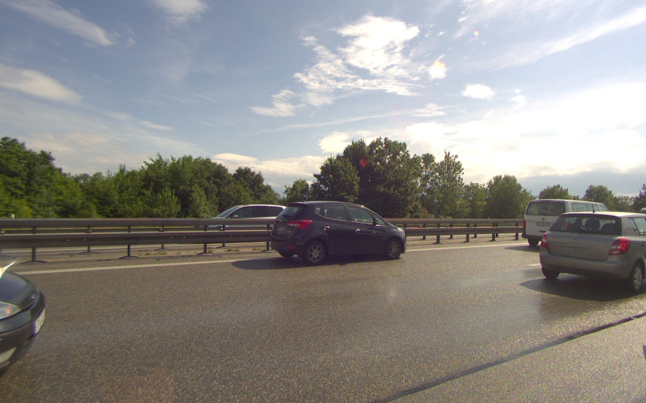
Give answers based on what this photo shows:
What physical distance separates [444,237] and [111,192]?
45.7m

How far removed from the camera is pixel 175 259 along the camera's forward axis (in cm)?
856

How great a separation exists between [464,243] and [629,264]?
7609mm

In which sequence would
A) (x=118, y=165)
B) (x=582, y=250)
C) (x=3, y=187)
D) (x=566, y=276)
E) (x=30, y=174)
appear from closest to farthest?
(x=582, y=250) < (x=566, y=276) < (x=3, y=187) < (x=30, y=174) < (x=118, y=165)

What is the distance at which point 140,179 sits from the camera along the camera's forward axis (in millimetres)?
59139

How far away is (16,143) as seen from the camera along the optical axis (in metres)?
47.3

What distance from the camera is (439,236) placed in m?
17.5

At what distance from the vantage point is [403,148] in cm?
5104

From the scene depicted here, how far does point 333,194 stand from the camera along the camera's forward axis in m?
41.1

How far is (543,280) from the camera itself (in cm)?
721

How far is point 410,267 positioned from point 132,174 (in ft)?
186

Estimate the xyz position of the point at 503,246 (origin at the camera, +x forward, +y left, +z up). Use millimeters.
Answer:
(13174, -6844, -1651)

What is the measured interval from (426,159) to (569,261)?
166ft

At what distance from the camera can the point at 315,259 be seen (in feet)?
30.2

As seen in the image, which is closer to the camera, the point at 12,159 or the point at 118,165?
the point at 12,159

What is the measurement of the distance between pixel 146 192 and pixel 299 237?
45978mm

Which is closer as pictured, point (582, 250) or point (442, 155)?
point (582, 250)

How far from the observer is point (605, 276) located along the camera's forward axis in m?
6.29

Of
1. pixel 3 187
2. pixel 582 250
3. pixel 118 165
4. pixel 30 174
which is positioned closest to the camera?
pixel 582 250

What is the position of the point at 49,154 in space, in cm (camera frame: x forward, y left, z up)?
(5018, 3935, 651)

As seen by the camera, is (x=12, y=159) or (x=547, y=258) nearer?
(x=547, y=258)

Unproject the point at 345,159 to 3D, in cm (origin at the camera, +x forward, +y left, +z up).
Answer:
(4367, -277, 501)

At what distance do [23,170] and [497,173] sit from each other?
77762 millimetres
